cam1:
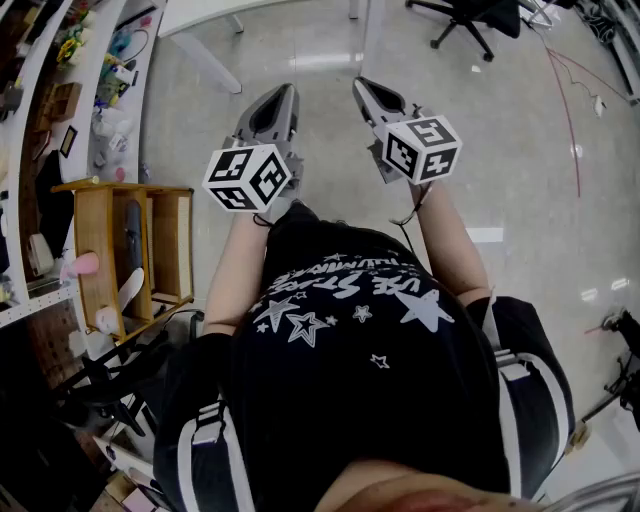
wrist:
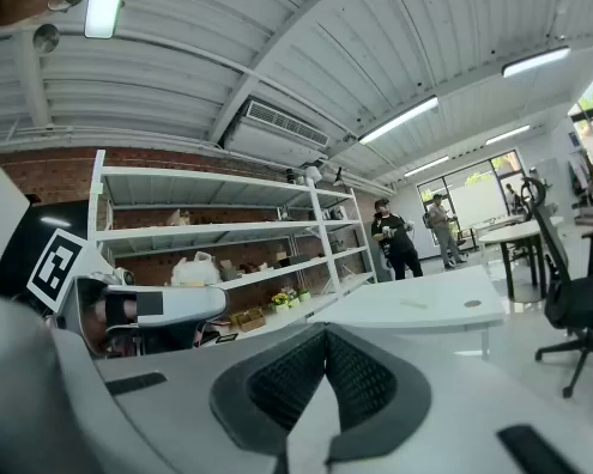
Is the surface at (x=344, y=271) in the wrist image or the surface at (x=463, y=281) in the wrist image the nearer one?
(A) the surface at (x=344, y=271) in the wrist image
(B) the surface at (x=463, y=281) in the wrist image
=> B
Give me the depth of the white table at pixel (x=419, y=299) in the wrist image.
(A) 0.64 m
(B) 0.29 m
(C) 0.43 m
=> A
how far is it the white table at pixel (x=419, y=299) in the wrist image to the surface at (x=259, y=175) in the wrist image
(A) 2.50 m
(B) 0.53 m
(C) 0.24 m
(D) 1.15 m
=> A
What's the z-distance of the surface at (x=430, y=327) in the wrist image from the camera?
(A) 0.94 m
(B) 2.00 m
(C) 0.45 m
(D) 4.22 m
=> C
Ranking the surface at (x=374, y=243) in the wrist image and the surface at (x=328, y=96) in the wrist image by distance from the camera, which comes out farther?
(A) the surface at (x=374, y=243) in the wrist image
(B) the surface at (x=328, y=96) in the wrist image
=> A
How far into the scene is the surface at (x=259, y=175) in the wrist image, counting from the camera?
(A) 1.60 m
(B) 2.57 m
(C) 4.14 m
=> B
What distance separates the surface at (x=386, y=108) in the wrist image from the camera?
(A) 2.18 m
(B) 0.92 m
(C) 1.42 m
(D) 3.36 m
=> A
